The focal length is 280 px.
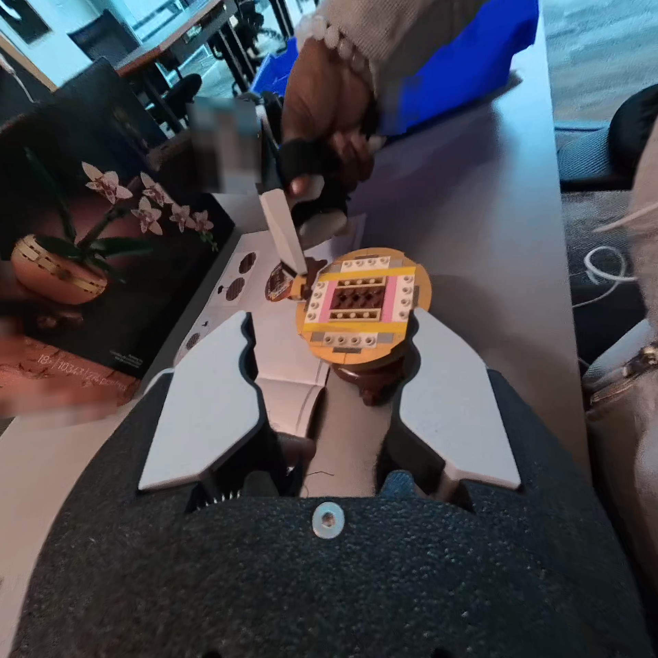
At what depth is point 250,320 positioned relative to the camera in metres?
0.119

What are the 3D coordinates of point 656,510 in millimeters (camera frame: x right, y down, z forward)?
(146, 81, 123)

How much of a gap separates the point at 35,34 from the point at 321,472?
558.9 centimetres

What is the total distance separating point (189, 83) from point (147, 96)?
14.28 inches

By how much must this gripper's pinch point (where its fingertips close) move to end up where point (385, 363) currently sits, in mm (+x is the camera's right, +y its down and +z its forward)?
(30, 27, 5)

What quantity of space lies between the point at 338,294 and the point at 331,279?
0.015 m

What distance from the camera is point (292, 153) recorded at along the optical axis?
181mm

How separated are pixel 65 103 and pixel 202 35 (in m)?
2.624

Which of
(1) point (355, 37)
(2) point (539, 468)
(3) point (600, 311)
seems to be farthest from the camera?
(3) point (600, 311)

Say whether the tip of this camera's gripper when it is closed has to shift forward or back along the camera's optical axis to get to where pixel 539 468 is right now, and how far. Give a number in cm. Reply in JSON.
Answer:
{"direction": "back", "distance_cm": 8.3}

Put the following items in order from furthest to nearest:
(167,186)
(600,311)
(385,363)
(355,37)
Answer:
(600,311)
(167,186)
(355,37)
(385,363)

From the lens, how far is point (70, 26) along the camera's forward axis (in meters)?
3.232

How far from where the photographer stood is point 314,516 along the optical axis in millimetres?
51

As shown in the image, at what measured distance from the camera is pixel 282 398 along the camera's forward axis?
0.717 feet

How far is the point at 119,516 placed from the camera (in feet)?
0.178

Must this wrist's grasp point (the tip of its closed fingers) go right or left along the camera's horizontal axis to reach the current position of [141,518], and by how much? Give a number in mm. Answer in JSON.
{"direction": "left", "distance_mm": 37}

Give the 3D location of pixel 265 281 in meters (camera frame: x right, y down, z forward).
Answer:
(-0.071, -0.053, 0.308)

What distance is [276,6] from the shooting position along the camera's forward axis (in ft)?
9.495

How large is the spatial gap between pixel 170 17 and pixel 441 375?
5.685 meters

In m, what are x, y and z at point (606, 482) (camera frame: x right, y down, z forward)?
(0.146, 0.080, 0.145)

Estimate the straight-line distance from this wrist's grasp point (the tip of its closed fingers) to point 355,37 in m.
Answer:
0.188

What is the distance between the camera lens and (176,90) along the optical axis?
217.0cm

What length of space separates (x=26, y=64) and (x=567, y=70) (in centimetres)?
211.1

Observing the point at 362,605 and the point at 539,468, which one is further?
the point at 539,468

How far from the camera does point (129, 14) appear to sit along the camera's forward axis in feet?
11.138

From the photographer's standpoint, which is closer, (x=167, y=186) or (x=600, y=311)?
(x=167, y=186)

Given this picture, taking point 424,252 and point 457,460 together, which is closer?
point 457,460
